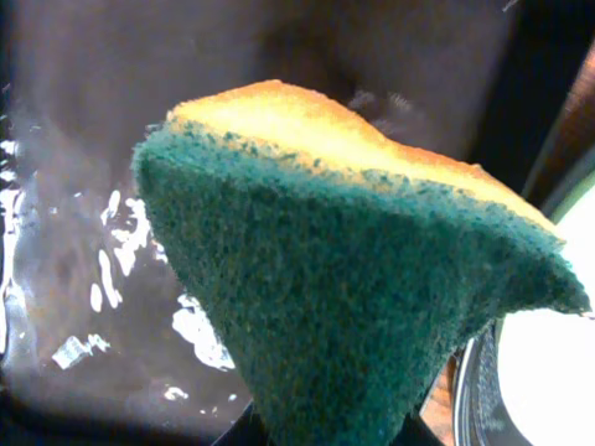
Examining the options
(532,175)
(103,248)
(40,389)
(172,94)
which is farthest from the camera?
(40,389)

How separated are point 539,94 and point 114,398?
0.747 feet

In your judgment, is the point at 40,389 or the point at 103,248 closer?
the point at 103,248

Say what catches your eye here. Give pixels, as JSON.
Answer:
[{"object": "sponge", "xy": [352, 297]}]

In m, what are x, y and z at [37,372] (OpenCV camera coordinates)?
(-0.121, 0.070, 0.198)

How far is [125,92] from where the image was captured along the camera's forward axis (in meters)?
0.154

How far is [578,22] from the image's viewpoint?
118 mm

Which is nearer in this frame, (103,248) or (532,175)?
(532,175)

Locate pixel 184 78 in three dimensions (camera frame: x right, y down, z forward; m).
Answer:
(-0.042, -0.054, 0.153)

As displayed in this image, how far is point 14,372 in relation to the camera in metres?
0.197

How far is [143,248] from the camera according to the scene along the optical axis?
17.7cm

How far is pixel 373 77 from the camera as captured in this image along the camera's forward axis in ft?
0.498

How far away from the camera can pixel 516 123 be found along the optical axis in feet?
0.451

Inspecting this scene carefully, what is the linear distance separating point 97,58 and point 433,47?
0.123m

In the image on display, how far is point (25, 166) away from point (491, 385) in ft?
0.763

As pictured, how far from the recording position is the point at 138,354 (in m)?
0.196

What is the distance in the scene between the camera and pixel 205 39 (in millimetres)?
148

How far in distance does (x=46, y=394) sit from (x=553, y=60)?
25.8cm
